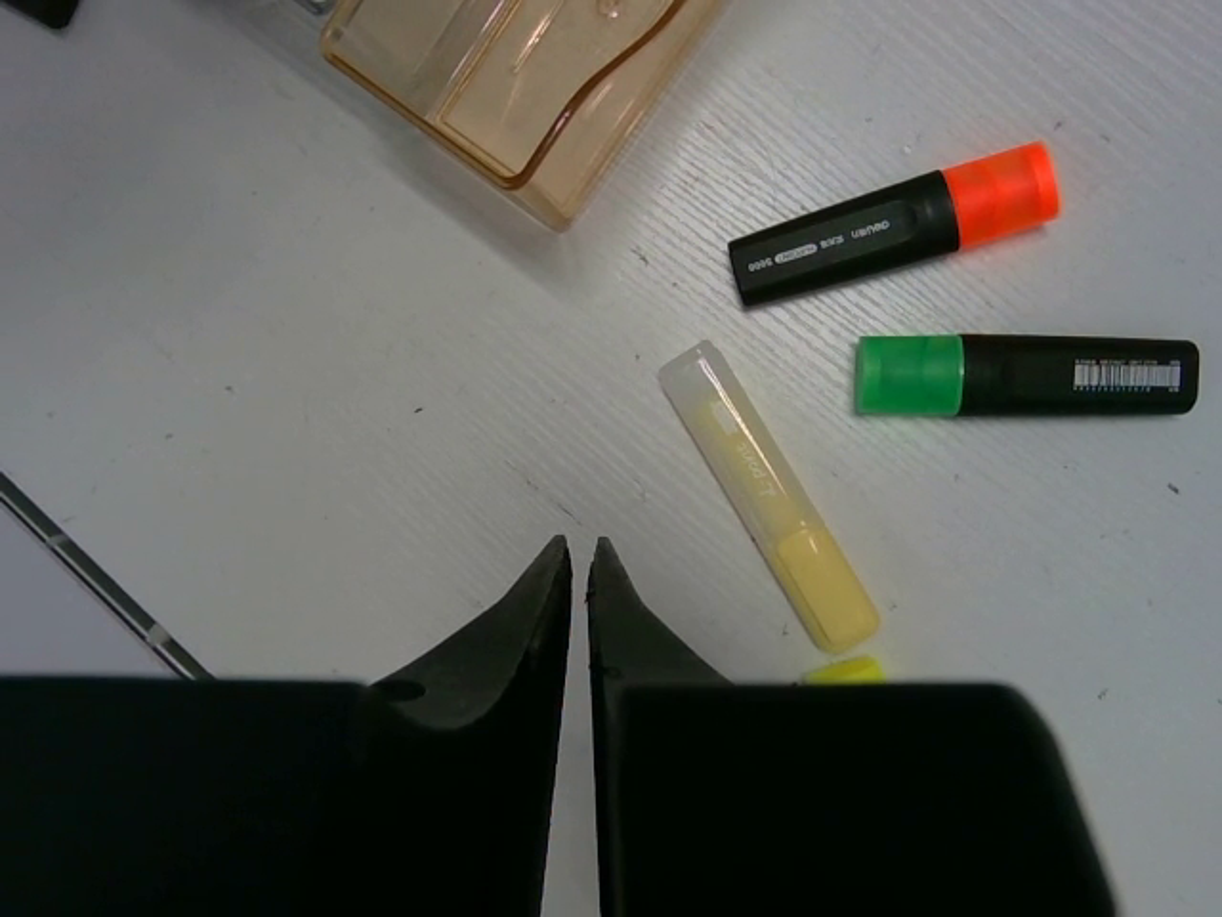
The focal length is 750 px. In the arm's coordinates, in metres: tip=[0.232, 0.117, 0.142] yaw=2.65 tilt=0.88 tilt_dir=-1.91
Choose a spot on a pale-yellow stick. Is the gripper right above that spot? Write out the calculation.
Pale-yellow stick: pixel (768, 490)
Going straight down, the gripper lands at: (655, 506)
Gap right in the picture ≈ 0.041 m
Gap up in the picture ≈ 0.007 m
Picture right, in the arm's axes = (cos(yaw), sin(yaw)) = (cos(2.65), sin(2.65)) = (-0.882, 0.472)
Picture up, in the arm's axes = (-sin(yaw), cos(yaw)) = (-0.472, -0.882)
Move = gap right × picture right + gap up × picture up = 0.041 × (-0.882, 0.472) + 0.007 × (-0.472, -0.882) = (-0.039, 0.013) m
New position = tip + move = (0.232, 0.117) + (-0.039, 0.013) = (0.193, 0.130) m
Distance to move = √((-0.039)² + 0.013²) = 0.041 m
Lined up (within 0.02 m)? 0.041 ≥ 0.02, so no
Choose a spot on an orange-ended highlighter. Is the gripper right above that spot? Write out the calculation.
Orange-ended highlighter: pixel (898, 224)
Going straight down, the gripper lands at: (655, 506)
Gap right in the picture ≈ 0.081 m
Gap up in the picture ≈ 0.096 m
Picture right, in the arm's axes = (cos(yaw), sin(yaw)) = (cos(2.65), sin(2.65)) = (-0.882, 0.472)
Picture up, in the arm's axes = (-sin(yaw), cos(yaw)) = (-0.472, -0.882)
Move = gap right × picture right + gap up × picture up = 0.081 × (-0.882, 0.472) + 0.096 × (-0.472, -0.882) = (-0.117, -0.046) m
New position = tip + move = (0.232, 0.117) + (-0.117, -0.046) = (0.115, 0.071) m
Distance to move = √((-0.117)² + (-0.046)²) = 0.126 m
Lined up (within 0.02 m)? 0.126 ≥ 0.02, so no
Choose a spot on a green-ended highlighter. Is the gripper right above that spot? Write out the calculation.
Green-ended highlighter: pixel (1032, 373)
Going straight down, the gripper lands at: (655, 506)
Gap right in the picture ≈ 0.124 m
Gap up in the picture ≈ 0.047 m
Picture right, in the arm's axes = (cos(yaw), sin(yaw)) = (cos(2.65), sin(2.65)) = (-0.882, 0.472)
Picture up, in the arm's axes = (-sin(yaw), cos(yaw)) = (-0.472, -0.882)
Move = gap right × picture right + gap up × picture up = 0.124 × (-0.882, 0.472) + 0.047 × (-0.472, -0.882) = (-0.132, 0.017) m
New position = tip + move = (0.232, 0.117) + (-0.132, 0.017) = (0.100, 0.134) m
Distance to move = √((-0.132)² + 0.017²) = 0.133 m
Lined up (within 0.02 m)? 0.133 ≥ 0.02, so no
